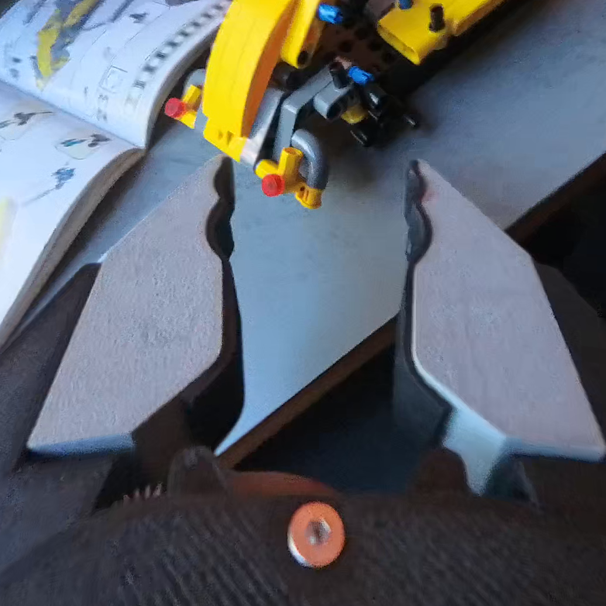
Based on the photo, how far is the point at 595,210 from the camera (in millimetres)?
223

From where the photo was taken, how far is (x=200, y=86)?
0.178 metres

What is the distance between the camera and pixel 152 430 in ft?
0.229

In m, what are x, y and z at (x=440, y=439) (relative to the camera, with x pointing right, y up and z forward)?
(0.021, -0.019, 0.075)

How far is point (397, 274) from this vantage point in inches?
6.47

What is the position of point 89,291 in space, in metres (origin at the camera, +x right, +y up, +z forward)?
(-0.039, 0.004, 0.089)

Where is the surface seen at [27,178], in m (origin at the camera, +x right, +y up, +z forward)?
(-0.117, 0.056, 0.198)

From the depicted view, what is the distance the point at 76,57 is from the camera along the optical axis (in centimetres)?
21.1

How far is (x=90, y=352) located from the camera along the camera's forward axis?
0.259 ft

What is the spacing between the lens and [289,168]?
0.513 ft

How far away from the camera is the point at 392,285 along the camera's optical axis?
16.4cm

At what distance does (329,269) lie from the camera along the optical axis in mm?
171
